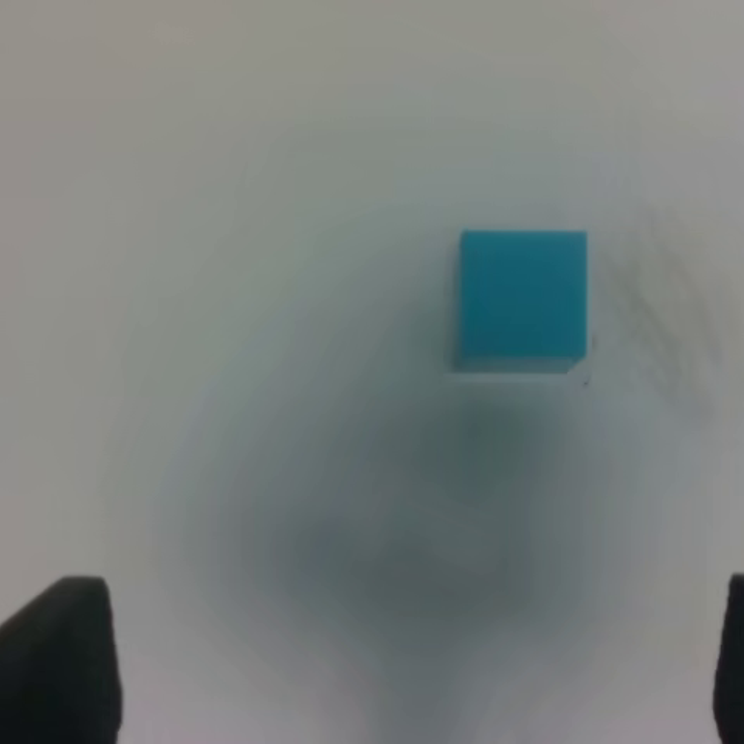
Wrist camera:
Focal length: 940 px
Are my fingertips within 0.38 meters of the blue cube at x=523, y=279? yes
